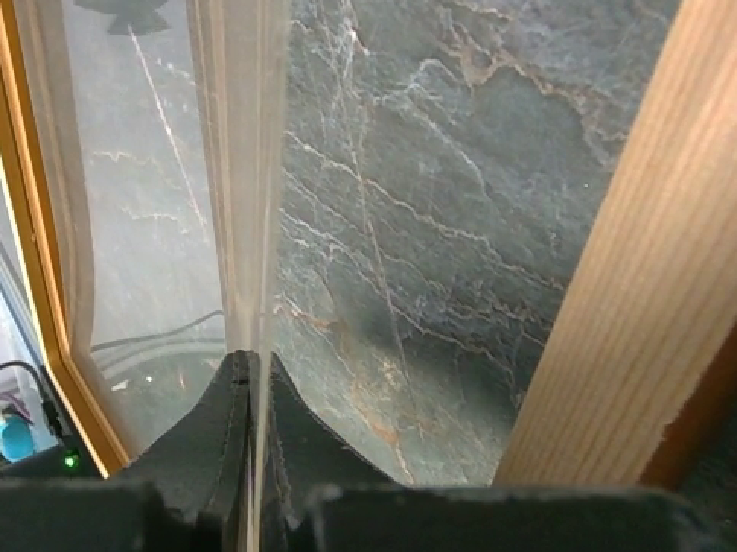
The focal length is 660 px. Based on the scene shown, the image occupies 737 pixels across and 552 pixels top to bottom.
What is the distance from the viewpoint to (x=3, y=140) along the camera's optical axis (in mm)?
311

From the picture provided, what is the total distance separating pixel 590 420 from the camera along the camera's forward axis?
94 millimetres

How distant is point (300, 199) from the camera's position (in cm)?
14.6

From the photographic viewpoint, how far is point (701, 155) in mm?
74

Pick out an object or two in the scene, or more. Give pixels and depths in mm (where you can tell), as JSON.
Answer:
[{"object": "thin clear sheet", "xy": [239, 151]}, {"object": "wooden rail", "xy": [667, 212], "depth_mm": 78}]

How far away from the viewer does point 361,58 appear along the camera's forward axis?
0.382ft

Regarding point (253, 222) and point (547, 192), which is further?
point (253, 222)

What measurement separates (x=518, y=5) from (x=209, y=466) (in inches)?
2.82

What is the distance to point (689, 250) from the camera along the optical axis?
7.8 cm

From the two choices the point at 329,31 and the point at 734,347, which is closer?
the point at 734,347

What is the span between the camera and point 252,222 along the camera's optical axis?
0.16 m

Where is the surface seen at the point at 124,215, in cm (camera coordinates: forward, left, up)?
(24.4, 9.5, 2.4)

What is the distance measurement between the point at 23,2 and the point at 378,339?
0.23 m

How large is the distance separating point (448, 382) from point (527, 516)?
93mm

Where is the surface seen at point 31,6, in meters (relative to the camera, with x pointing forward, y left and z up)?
(0.258, 0.141, 0.114)

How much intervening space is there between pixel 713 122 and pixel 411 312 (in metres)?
0.07

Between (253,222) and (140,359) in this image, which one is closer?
(253,222)

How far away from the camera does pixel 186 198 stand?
19.2 centimetres
